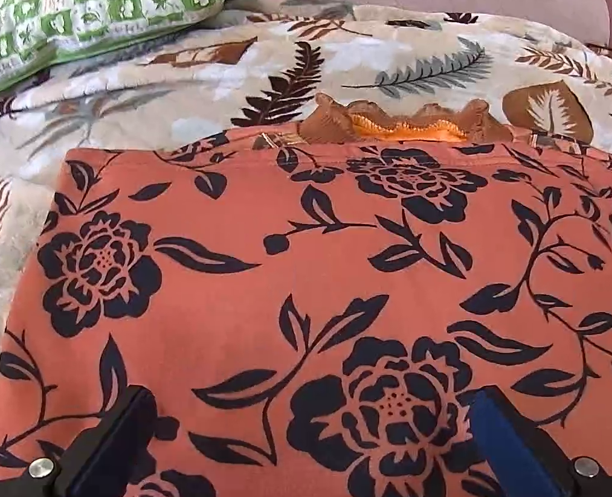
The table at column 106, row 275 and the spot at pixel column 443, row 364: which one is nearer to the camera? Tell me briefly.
The camera can't see the table from here.
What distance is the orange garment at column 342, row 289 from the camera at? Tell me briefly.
About 0.148 m.
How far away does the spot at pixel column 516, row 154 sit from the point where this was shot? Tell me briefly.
Estimated at 0.218 m.
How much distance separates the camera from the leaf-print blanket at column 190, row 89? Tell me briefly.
About 0.335 m.
